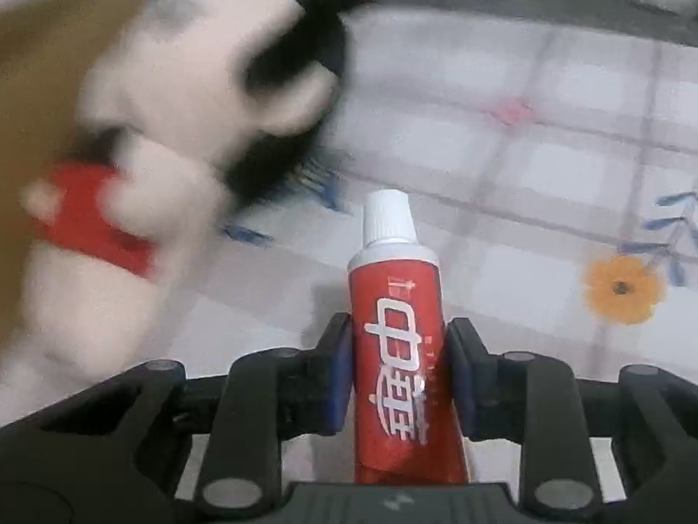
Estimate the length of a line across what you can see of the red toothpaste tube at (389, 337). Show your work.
Physical size ≈ 2.0 cm
Opposite edges: (354, 339), (443, 336)
Size in the image = √((443 - 354)² + (339 - 336)²) = 89 px
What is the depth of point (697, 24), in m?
1.241
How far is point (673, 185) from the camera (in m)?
0.271
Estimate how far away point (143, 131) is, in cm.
23.0
